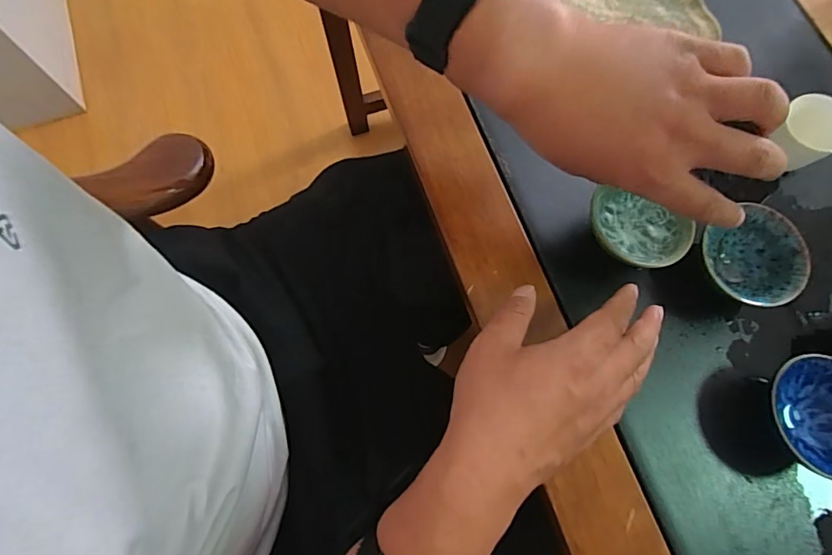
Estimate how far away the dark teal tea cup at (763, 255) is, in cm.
38.6
